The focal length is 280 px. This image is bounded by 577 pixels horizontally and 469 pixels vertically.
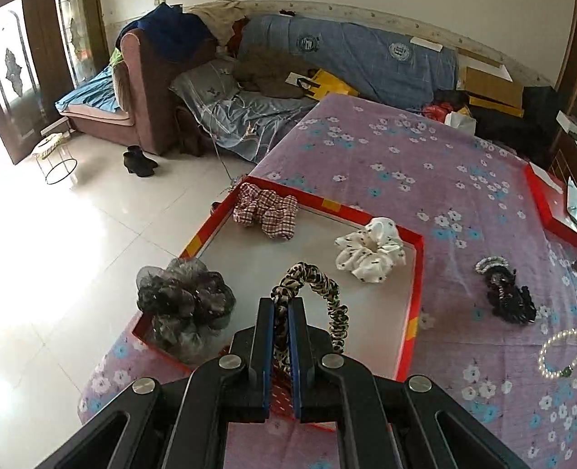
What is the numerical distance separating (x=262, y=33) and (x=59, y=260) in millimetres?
1940

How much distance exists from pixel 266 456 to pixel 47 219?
207.6 centimetres

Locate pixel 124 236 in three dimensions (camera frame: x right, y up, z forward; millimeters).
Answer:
(-895, -14, 1339)

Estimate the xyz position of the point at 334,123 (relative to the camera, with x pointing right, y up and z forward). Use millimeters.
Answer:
(104, 248, 586)

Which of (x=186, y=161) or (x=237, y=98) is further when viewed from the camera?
(x=186, y=161)

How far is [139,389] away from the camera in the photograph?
6.4 centimetres

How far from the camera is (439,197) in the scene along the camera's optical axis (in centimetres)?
44.8

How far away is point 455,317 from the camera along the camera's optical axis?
0.987 ft

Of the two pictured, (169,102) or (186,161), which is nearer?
(169,102)

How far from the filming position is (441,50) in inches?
47.58

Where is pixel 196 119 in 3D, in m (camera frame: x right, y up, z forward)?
(-0.547, 0.686, 1.506)

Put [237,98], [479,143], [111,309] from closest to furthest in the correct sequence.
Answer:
[479,143] < [111,309] < [237,98]

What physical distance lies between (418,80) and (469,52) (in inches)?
17.72

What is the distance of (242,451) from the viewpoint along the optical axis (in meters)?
0.199

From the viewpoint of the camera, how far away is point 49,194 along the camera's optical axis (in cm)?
157.3

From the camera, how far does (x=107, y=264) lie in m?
1.221

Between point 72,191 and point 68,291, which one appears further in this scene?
point 72,191

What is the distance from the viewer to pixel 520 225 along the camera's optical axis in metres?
0.418

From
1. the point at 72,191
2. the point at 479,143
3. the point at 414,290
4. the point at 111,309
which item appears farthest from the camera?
the point at 72,191

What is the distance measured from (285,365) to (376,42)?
1.778m

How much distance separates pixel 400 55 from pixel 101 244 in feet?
6.621

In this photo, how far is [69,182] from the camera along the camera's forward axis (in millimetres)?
1654

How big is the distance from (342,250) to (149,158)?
74.18 inches
